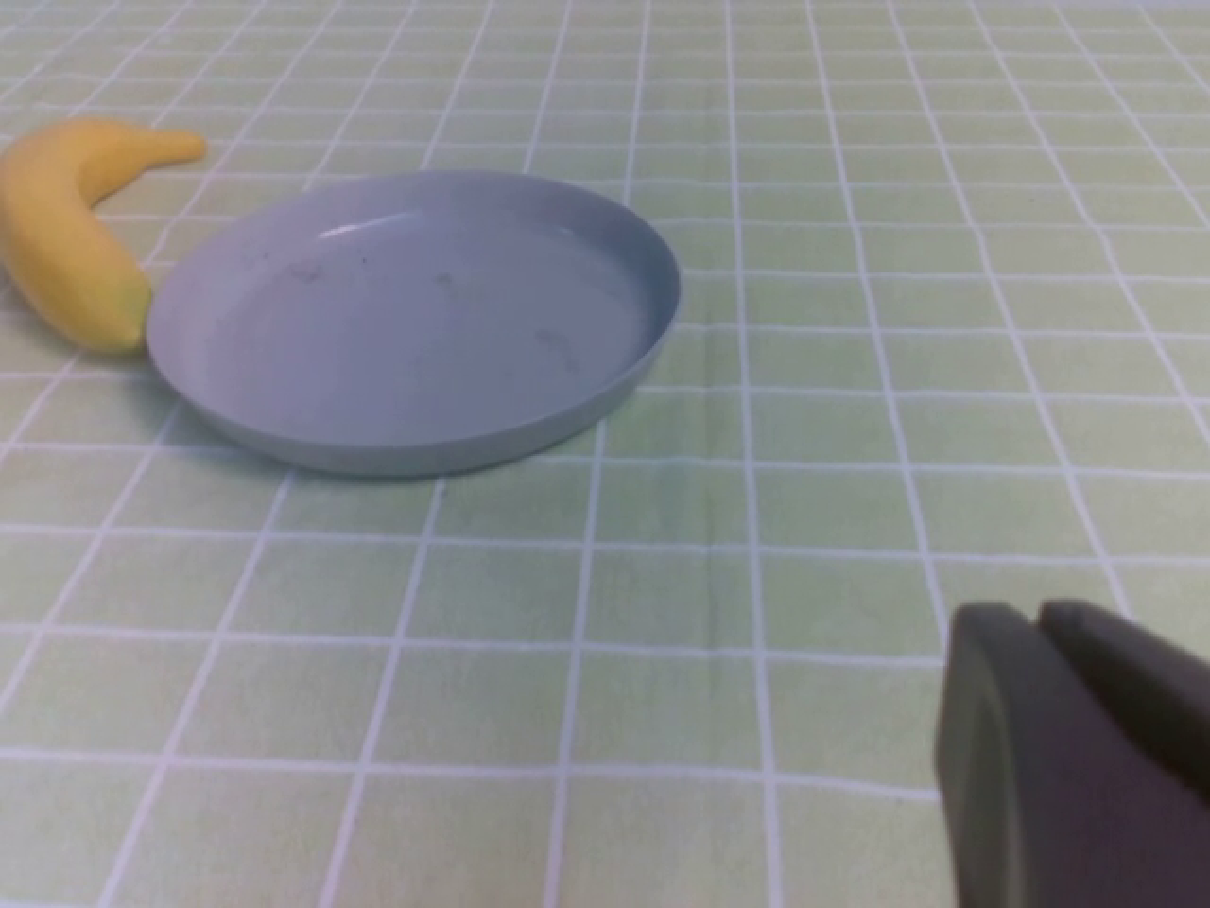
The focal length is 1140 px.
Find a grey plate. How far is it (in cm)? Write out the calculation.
Position in the image: (422, 322)
Endpoints: (148, 324), (670, 324)
Size in pixels = 670 - 148 = 522 px
Physical size ≈ 18.4 cm
Distance = focal length × physical size / size in pixels = 1140 × 18.4 / 522 = 40.2 cm
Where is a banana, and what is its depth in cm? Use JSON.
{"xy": [78, 275], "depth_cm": 40.7}
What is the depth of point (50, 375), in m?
0.400
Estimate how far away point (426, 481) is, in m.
0.361
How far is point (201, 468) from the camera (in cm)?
36.8
